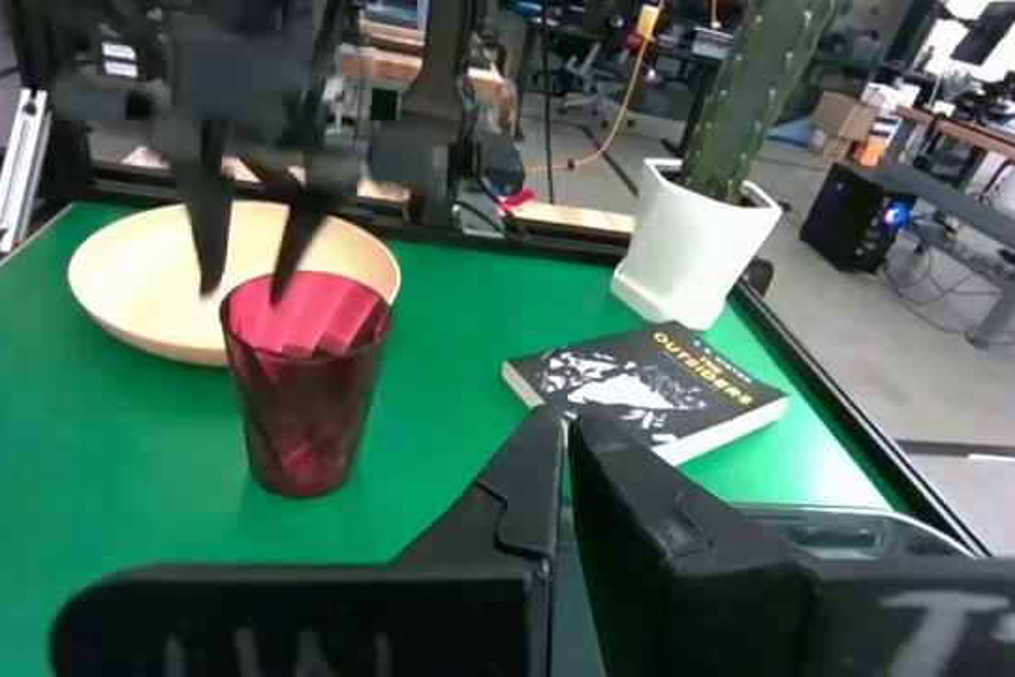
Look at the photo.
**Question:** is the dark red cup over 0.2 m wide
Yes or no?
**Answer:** no

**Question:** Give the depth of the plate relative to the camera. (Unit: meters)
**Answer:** 0.486 m

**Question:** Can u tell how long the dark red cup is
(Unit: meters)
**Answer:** 0.129 m

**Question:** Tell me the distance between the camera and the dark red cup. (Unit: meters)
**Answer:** 0.298 m

